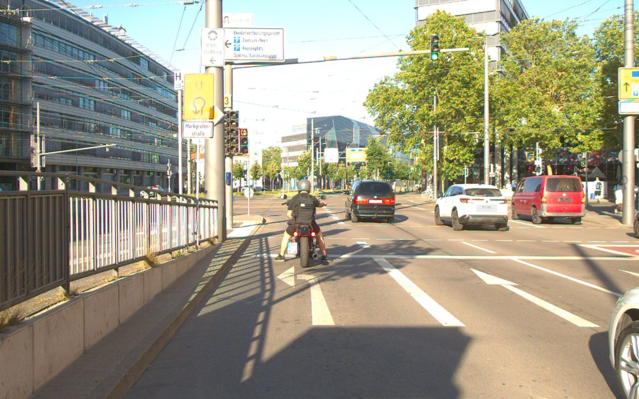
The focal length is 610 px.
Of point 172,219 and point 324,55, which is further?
point 324,55

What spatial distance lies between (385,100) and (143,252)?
6531 cm

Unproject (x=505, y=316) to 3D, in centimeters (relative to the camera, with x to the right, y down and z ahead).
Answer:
(220, 132, 730)

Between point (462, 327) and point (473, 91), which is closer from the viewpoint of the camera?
point (462, 327)

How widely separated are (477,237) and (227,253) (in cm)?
891

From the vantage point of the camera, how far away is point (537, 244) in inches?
640

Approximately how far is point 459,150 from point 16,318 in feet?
223

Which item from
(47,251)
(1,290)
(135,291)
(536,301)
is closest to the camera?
(1,290)

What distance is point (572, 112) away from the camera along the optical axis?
6793 centimetres

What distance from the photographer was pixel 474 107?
68884 millimetres

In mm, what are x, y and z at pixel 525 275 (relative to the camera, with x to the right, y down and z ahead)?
(3561, 1247, 10664)

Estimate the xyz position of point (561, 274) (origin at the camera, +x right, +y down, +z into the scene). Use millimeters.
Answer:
(4234, 1253, 10794)

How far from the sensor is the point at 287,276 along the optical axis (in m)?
10.2

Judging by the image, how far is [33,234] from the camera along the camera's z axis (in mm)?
4309

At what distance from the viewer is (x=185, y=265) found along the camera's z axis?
9542mm

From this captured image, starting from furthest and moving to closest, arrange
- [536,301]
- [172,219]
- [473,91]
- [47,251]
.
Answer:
[473,91] → [172,219] → [536,301] → [47,251]

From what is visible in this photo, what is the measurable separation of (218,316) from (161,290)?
3.63 ft

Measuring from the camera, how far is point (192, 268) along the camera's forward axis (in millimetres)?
9953

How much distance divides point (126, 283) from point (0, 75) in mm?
79039

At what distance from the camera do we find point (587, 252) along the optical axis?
1448 cm

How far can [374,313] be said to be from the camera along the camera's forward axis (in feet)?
24.0

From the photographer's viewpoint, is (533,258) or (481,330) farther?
(533,258)

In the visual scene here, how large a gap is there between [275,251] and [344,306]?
628 centimetres
